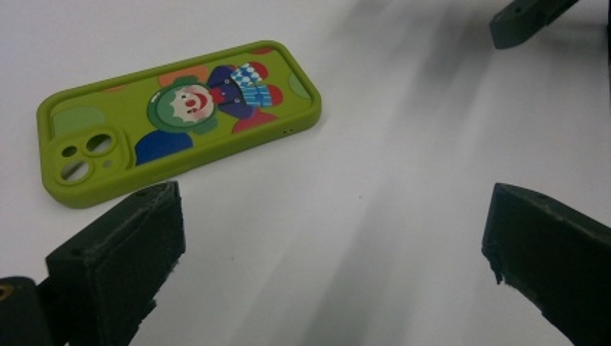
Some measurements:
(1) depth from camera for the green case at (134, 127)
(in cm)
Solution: 16.9cm
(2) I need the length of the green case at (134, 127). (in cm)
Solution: 14.8cm
